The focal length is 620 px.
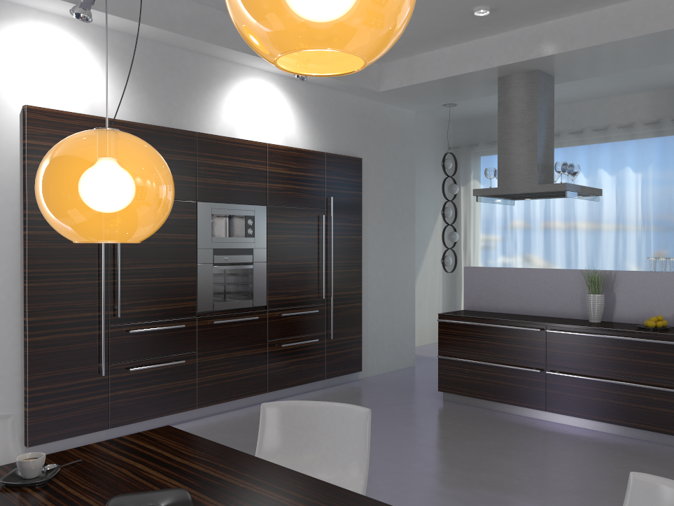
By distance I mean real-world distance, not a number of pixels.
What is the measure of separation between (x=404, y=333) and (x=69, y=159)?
6.43 m

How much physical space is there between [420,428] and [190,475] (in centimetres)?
345

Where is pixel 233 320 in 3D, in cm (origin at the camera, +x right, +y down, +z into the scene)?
(-93, 61, 560)

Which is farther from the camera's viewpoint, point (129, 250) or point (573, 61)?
point (573, 61)

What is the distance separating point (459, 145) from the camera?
982cm

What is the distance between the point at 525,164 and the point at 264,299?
2839 mm

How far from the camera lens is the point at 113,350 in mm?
4813

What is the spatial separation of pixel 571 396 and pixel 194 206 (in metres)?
3.56

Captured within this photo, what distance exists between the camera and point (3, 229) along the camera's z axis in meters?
4.29

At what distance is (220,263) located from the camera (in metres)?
6.12

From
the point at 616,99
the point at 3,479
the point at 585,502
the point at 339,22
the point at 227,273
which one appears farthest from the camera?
the point at 616,99

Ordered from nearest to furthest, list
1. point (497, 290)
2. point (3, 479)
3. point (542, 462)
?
point (3, 479), point (542, 462), point (497, 290)

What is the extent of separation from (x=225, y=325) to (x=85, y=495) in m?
3.78

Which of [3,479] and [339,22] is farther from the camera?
[3,479]

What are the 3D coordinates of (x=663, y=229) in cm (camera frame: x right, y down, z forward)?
(410, -30, 779)

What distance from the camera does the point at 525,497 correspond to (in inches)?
148

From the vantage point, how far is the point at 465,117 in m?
9.64

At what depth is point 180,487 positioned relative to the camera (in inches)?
74.5

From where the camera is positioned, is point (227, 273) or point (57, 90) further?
point (227, 273)

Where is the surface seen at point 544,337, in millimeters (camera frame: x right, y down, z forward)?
(1785, 727, 5326)

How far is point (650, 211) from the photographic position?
313 inches

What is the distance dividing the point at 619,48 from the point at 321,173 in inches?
117

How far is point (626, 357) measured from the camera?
4.87 metres
